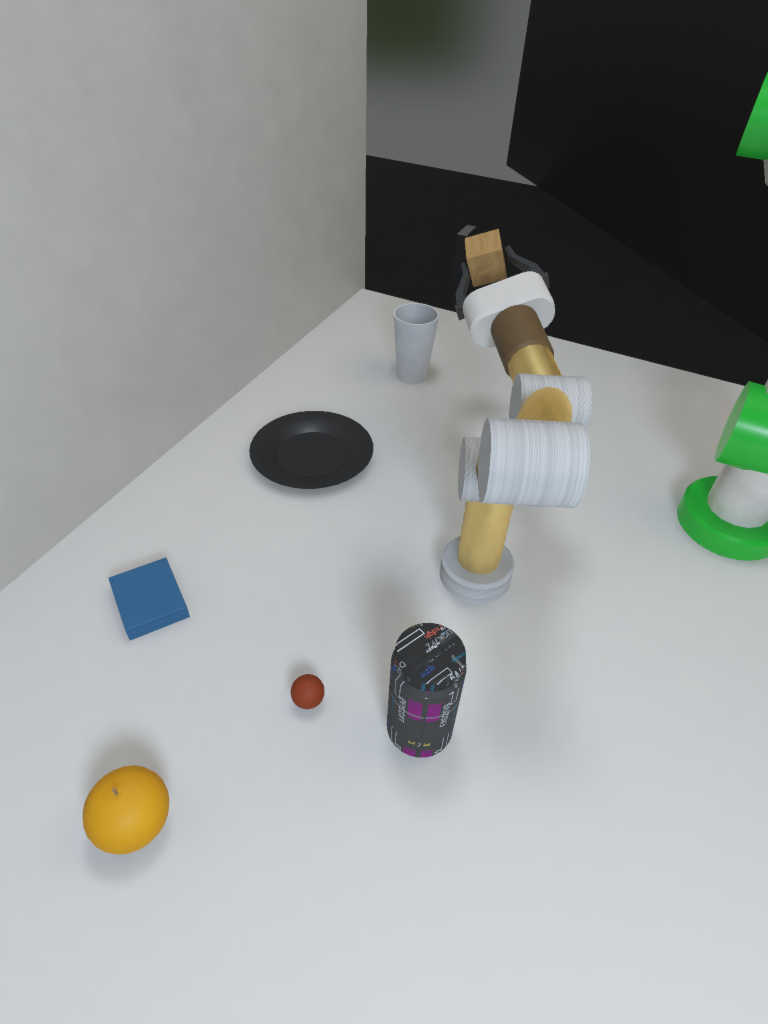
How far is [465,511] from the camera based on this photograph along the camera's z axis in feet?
2.196

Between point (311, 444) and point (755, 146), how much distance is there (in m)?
0.710

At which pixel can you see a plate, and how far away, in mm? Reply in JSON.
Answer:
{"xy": [311, 449], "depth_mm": 904}

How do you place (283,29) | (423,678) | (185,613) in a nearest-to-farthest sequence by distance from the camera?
(423,678)
(185,613)
(283,29)

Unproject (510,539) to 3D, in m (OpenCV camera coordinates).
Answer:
(0.160, 0.035, 0.794)

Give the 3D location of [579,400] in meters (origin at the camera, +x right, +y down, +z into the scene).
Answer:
(0.193, -0.110, 0.617)

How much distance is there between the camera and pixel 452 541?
0.741 meters

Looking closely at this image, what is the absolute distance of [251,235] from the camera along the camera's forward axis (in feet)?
2.969

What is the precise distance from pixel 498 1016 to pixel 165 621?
463 millimetres

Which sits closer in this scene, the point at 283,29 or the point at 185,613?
the point at 185,613

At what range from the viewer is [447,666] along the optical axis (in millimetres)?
506

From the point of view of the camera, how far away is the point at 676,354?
9.666ft

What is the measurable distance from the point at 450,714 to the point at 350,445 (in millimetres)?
468

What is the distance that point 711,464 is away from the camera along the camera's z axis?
912 millimetres

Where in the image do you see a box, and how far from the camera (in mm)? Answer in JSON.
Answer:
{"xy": [148, 598], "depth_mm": 688}

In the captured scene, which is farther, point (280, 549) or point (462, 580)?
point (280, 549)

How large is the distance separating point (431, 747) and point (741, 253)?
11.131 ft

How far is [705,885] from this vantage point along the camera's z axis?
1.709ft

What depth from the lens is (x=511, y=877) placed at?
521 mm
